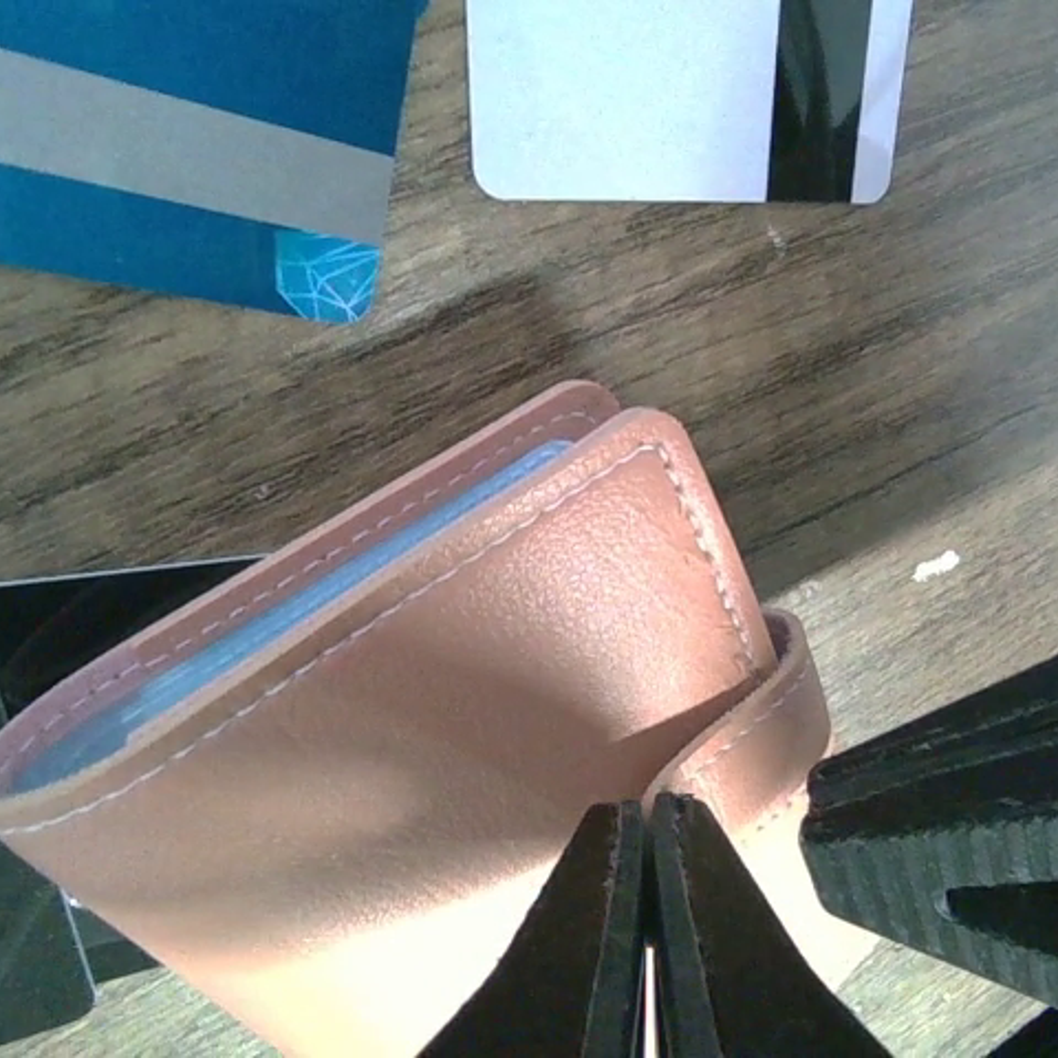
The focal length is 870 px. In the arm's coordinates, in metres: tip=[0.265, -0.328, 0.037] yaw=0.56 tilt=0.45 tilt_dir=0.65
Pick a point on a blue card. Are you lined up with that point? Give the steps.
Blue card: at (197, 148)
Going straight down, the gripper lands at: (557, 715)
Offset right in the image ≈ -0.032 m
Offset up in the image ≈ 0.072 m
Image right, in the arm's axes = (cos(yaw), sin(yaw)) = (cos(0.56), sin(0.56)) = (0.847, 0.531)
Image up, in the arm's axes = (-sin(yaw), cos(yaw)) = (-0.531, 0.847)
Move = offset right * image right + offset up * image up = -0.032 * (0.847, 0.531) + 0.072 * (-0.531, 0.847) = (-0.065, 0.044) m
New position = tip + move = (0.265, -0.328) + (-0.065, 0.044) = (0.200, -0.284) m
Length of the move = sqrt((-0.065)^2 + 0.044^2) = 0.078 m
Lined up (within 0.02 m)? 0.078 >= 0.02, so no
